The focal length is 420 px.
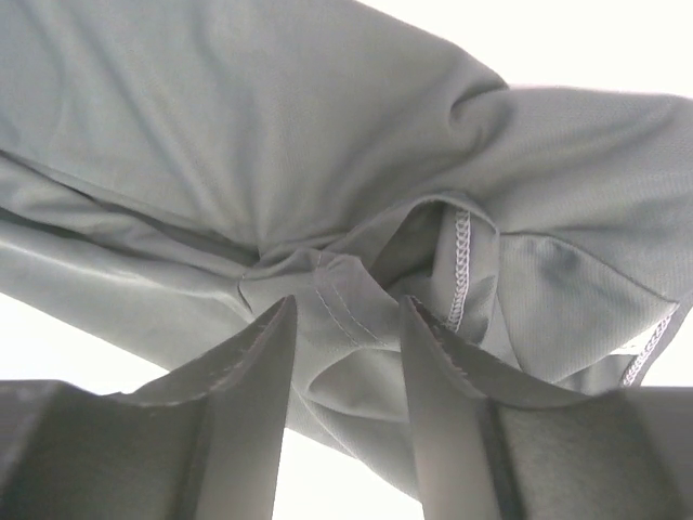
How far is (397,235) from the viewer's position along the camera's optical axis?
190 mm

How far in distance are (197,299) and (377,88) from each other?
0.135 metres

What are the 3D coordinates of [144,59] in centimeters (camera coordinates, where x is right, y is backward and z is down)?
(-8.9, -18.2, -9.0)

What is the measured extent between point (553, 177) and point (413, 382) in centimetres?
10.3

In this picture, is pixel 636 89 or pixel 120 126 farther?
pixel 120 126

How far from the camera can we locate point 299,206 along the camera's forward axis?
0.191 meters

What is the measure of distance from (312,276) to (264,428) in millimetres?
87

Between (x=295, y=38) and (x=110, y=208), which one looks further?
(x=110, y=208)

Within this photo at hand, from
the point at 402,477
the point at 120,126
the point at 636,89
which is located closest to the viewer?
the point at 636,89

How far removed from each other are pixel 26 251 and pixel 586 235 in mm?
261

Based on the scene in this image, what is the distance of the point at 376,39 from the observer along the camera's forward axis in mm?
166

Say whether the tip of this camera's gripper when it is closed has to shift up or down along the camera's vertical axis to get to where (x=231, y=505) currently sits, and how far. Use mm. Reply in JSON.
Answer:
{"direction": "down", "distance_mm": 27}

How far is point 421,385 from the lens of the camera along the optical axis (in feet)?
0.345

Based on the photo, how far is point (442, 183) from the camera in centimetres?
17.3

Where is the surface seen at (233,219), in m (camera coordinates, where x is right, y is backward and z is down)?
(-0.054, -0.200, -0.022)

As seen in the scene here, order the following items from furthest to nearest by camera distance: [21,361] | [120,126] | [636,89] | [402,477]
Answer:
[21,361]
[402,477]
[120,126]
[636,89]

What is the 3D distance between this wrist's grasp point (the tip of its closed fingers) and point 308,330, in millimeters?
38

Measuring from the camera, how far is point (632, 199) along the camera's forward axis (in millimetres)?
161

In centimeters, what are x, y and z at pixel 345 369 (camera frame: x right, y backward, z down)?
(-0.1, -20.7, 5.1)

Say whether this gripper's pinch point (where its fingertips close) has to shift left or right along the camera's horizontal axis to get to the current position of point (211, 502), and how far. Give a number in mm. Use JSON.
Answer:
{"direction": "left", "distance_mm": 22}

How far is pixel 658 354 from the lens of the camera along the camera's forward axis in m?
0.194

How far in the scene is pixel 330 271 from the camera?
0.175 m

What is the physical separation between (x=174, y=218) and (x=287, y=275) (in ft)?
0.220

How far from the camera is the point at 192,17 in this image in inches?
6.84

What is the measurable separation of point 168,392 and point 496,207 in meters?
0.145

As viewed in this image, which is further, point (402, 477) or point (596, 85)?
point (402, 477)

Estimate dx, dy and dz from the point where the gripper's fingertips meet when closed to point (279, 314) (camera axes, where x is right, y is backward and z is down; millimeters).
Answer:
(-19, 24, -3)
